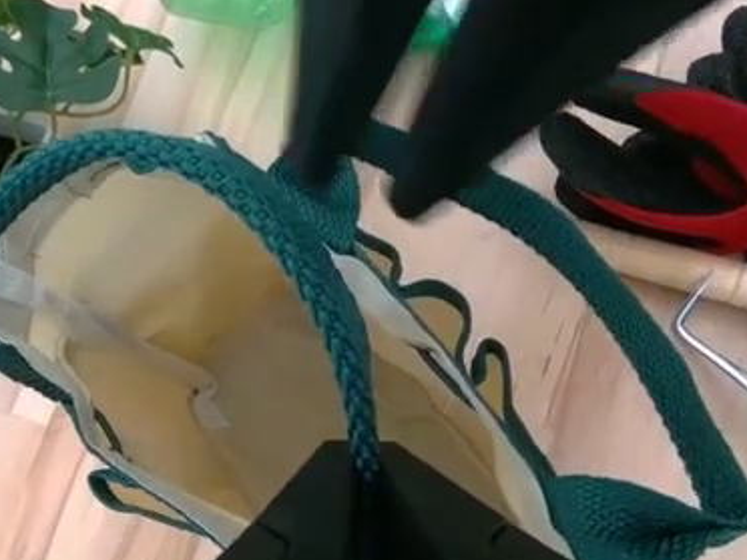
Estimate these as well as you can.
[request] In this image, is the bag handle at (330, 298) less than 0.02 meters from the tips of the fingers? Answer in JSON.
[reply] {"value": false}
